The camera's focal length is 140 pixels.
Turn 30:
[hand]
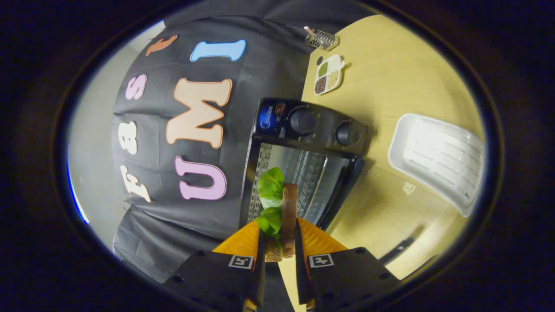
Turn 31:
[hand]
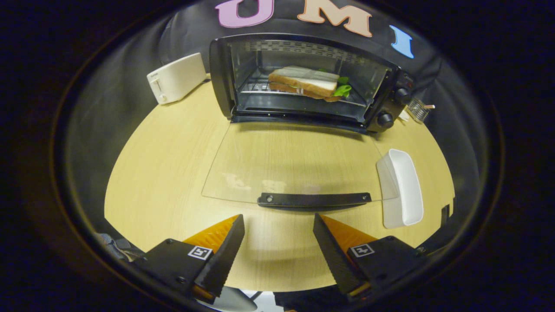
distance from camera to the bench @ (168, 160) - 19.6 cm
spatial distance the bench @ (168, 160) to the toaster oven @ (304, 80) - 27.1 cm
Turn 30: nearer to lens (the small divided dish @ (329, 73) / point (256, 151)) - point (256, 151)
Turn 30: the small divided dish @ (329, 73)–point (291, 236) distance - 47.6 cm
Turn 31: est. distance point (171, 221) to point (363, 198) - 26.2 cm
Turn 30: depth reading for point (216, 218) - 78.6 cm
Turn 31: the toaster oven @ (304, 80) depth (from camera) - 17.4 cm
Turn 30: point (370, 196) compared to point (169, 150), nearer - point (370, 196)
